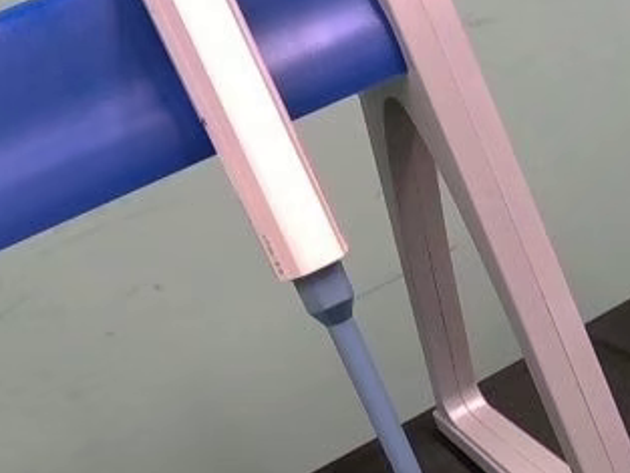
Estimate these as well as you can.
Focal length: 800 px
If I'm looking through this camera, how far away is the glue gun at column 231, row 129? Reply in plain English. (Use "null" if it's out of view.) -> null
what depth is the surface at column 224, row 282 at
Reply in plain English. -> 67.7 centimeters, roughly.
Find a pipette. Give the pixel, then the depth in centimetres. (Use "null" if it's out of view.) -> column 250, row 129, 23.2 centimeters
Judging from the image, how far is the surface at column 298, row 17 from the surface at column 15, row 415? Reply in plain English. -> About 49.5 centimeters, straight-line.
